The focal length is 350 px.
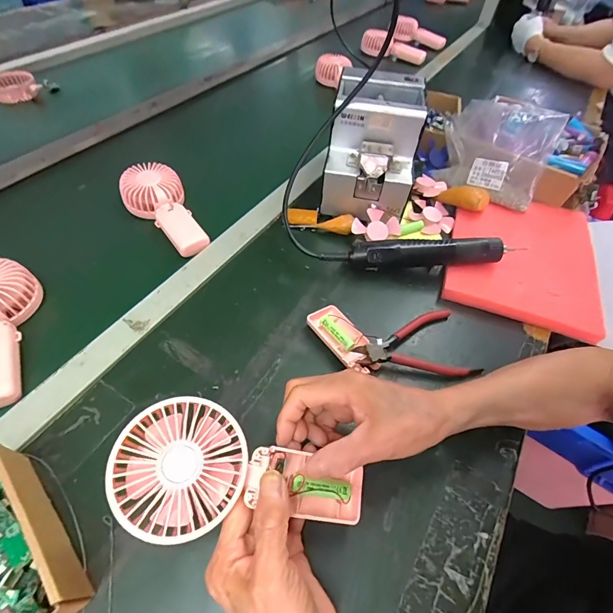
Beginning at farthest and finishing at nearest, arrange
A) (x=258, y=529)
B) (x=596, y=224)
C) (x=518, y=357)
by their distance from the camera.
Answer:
(x=596, y=224) > (x=518, y=357) > (x=258, y=529)

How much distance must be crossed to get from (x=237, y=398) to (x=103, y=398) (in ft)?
0.438

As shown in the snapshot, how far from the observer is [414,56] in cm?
89.3

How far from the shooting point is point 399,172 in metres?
0.485

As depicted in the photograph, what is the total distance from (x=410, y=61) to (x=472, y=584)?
1.070 m

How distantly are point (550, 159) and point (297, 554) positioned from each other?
2.025 feet

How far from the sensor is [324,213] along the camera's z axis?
0.543 meters

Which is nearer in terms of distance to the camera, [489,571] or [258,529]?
[258,529]

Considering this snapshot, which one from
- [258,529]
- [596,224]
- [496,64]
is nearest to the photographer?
[258,529]

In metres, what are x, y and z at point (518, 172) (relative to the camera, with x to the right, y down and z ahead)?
(0.313, -0.198, 0.519)

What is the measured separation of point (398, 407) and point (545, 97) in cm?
93.7

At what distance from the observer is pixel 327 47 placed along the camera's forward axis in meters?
0.928

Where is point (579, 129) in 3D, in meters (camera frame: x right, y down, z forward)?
(0.467, -0.304, 0.599)

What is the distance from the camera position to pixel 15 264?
40.7 centimetres

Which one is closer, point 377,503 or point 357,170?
point 377,503

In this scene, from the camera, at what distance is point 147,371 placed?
0.377 metres

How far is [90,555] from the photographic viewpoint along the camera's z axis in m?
0.279

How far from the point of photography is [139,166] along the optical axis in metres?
0.521

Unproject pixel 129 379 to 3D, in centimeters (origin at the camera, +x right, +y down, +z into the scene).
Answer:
(-18.7, 7.7, 36.9)

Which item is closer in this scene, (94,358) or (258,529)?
(258,529)

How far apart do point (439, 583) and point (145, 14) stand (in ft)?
5.112

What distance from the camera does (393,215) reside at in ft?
1.669

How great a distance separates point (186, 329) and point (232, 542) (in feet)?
0.777
